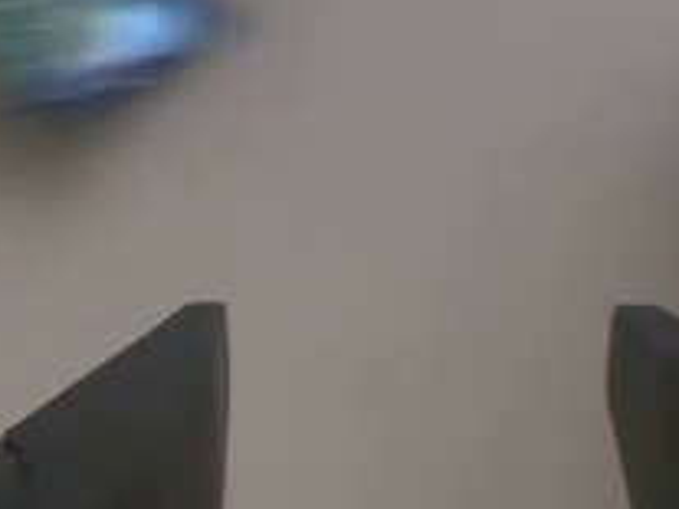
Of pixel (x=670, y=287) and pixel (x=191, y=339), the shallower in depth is pixel (x=191, y=339).
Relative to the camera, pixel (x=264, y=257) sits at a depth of 24.0 centimetres.
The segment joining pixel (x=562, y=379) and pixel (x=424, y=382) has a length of 3.2 centimetres.
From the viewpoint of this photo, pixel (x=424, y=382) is 23.4 centimetres away.
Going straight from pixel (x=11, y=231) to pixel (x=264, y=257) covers 5.5 centimetres.
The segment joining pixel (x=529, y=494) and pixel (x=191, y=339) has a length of 14.9 centimetres.
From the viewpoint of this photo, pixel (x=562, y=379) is 24.1 centimetres away.
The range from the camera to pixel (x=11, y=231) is 23.0 centimetres.
